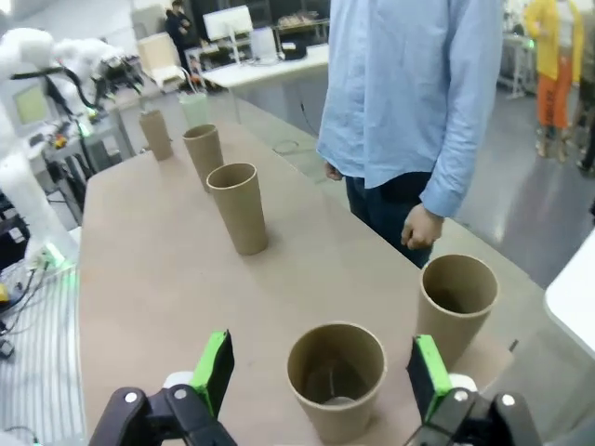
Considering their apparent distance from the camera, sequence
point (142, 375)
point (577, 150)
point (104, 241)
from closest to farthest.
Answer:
point (142, 375) → point (104, 241) → point (577, 150)

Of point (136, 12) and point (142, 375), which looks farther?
point (136, 12)

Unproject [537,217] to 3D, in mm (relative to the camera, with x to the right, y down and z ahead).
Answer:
(1417, -85, 1590)

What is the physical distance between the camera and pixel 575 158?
1826 mm

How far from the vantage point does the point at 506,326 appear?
1.204m

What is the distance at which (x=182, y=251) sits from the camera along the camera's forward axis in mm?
701

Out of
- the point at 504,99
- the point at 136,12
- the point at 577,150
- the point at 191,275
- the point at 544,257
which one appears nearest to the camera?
the point at 191,275

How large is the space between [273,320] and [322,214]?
248 millimetres

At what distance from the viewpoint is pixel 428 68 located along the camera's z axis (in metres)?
0.570

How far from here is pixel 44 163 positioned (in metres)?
2.060

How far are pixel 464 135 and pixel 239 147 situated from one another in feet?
2.182

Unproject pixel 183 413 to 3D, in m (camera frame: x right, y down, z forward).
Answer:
(-0.029, 0.048, 0.078)

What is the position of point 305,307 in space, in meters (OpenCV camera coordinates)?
(0.021, 0.114, 0.509)

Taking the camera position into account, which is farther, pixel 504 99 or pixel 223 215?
pixel 504 99

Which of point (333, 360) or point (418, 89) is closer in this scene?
point (333, 360)

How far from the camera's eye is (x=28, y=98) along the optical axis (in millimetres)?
2246

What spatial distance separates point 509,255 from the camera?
148.3 centimetres

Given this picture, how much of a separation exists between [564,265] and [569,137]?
145.9cm

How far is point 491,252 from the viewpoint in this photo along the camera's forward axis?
1.527 m

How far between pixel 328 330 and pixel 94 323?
1.757 feet

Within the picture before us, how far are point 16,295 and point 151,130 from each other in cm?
79.0

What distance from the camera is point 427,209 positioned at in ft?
2.180

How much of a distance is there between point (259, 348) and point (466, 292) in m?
0.292
